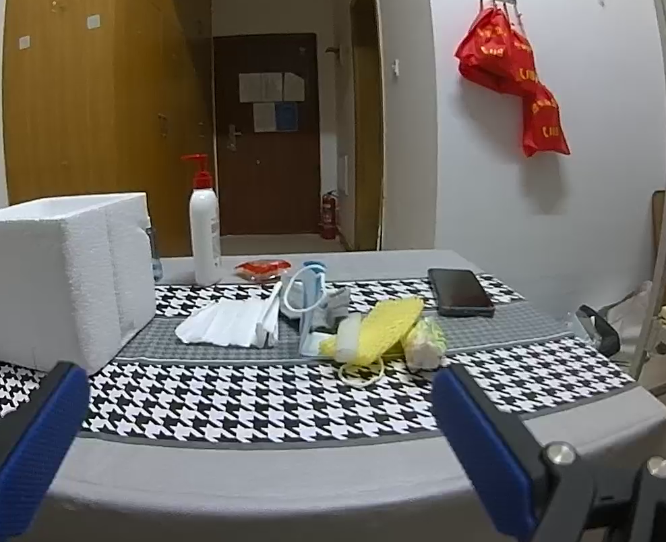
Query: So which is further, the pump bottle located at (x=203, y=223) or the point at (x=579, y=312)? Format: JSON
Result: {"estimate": "point at (x=579, y=312)"}
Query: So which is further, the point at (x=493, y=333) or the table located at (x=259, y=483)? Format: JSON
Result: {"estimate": "point at (x=493, y=333)"}
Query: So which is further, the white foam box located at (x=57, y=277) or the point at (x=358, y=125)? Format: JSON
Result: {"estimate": "point at (x=358, y=125)"}
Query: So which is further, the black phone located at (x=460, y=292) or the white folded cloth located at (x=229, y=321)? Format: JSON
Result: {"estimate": "black phone"}
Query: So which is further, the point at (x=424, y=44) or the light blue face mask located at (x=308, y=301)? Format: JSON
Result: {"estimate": "point at (x=424, y=44)"}
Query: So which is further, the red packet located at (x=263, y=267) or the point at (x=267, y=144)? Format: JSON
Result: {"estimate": "point at (x=267, y=144)"}
